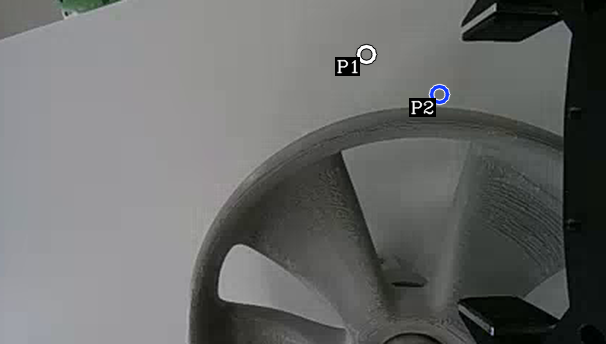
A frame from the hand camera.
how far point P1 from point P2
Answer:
6.9 centimetres
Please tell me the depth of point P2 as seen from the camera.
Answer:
26.1 centimetres
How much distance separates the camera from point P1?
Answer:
26.0 centimetres
